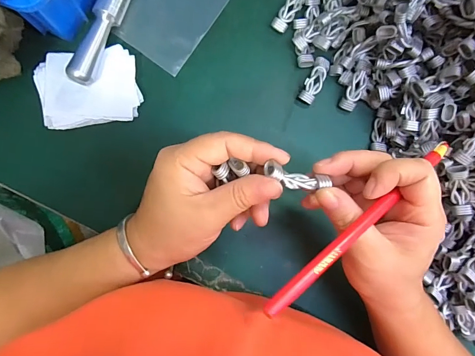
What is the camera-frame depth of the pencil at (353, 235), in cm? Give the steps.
Edge pixels: (267, 314), (447, 144)
Actual span parallel to the image plane ≈ 15.5 cm
Span in the image = sqrt((447 - 267)^2 + (314 - 144)^2) = 248 px
Focal length ≈ 330 px
Depth = focal length * actual span / span in the image = 330 * 15.5 / 248 = 20.6 cm
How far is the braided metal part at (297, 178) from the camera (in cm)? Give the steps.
Edge pixels: (263, 166), (332, 186)
Actual span parallel to the image plane ≈ 4.7 cm
Span in the image = sqrt((332 - 263)^2 + (186 - 166)^2) = 72 px
Depth = focal length * actual span / span in the image = 330 * 4.7 / 72 = 21.5 cm
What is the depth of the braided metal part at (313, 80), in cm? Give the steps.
Edge pixels: (325, 58), (304, 103)
Actual span parallel to the image plane ≈ 4.7 cm
Span in the image = sqrt((325 - 304)^2 + (103 - 58)^2) = 50 px
Depth = focal length * actual span / span in the image = 330 * 4.7 / 50 = 31.0 cm
